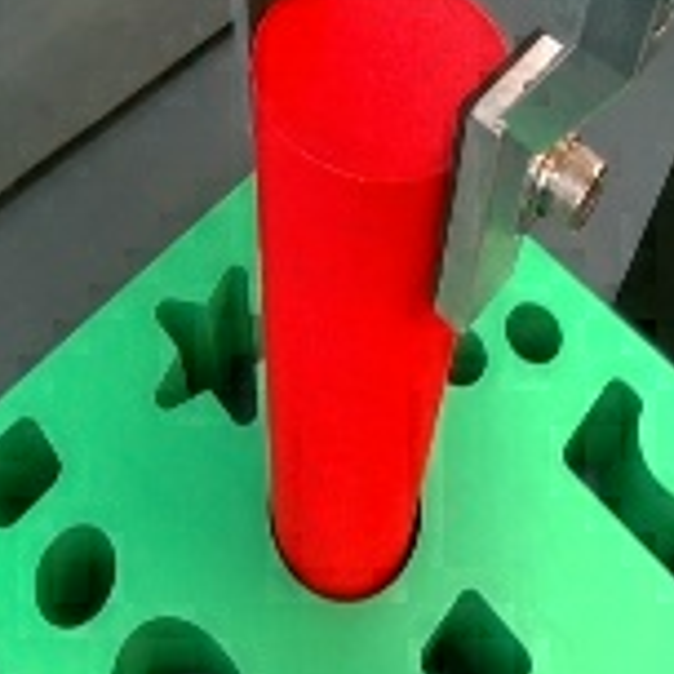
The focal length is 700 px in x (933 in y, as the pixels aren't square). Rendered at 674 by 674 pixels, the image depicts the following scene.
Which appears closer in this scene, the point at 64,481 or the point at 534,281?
the point at 64,481

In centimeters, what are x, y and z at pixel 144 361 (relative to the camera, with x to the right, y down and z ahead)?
(-7.3, 0.7, 26.2)

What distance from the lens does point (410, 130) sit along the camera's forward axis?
0.401 ft

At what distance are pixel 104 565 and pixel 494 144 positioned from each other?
0.650 ft

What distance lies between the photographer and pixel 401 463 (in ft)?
0.58

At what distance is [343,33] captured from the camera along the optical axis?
0.13 metres

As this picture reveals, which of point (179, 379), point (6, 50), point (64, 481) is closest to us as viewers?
point (64, 481)

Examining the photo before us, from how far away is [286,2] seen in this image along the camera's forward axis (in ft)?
0.45

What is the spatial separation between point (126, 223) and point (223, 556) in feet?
0.59

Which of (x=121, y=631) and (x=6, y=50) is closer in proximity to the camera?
(x=121, y=631)

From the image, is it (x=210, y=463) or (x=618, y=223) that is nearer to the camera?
(x=210, y=463)

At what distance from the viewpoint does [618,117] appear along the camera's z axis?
0.40m

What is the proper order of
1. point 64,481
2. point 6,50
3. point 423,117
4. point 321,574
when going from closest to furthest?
point 423,117
point 321,574
point 64,481
point 6,50

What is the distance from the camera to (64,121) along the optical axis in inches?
15.02

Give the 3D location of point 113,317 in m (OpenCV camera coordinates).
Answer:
(-0.088, -0.006, 0.270)

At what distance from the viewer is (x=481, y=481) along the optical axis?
0.24 m

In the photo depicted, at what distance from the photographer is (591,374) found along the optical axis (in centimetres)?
26.3

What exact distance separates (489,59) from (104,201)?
282 mm

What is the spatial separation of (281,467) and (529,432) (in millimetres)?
103

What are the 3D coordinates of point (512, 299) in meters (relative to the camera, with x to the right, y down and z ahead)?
(0.070, -0.011, 0.278)

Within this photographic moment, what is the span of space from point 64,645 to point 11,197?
0.22 metres

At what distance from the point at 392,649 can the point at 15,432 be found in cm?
14.7

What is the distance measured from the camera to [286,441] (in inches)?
7.09
